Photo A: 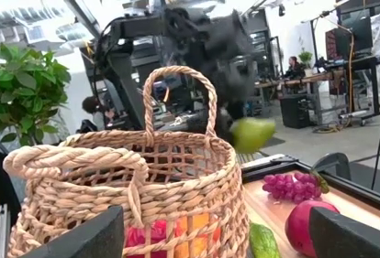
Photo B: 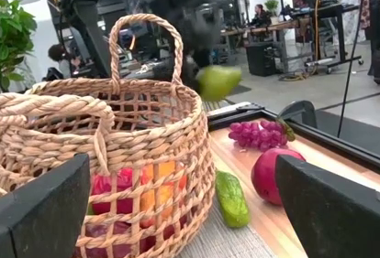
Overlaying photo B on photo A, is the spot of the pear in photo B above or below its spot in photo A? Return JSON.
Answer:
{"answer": "above"}
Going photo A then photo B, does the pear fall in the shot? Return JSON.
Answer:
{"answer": "no"}
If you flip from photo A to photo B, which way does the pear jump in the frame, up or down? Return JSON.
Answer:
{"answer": "up"}
